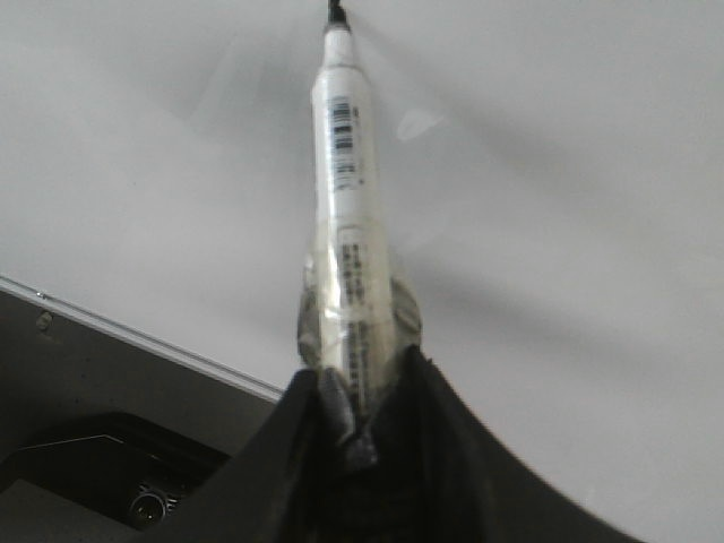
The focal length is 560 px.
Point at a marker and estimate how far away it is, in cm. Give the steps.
Position in the image: (351, 243)
Endpoints: (317, 210), (380, 206)
Apparent span = sqrt((380 - 317)**2 + (210 - 206)**2) = 63 px
Real span ~ 1.4 cm
Distance = focal length * real span / apparent span = 560 * 1.4 / 63 = 12.4 cm
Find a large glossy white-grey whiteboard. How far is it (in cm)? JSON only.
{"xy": [551, 130], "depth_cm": 15.5}
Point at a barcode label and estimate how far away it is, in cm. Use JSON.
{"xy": [341, 108], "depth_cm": 12.8}
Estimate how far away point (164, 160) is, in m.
0.215
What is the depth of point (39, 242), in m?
0.296
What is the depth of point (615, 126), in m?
0.148
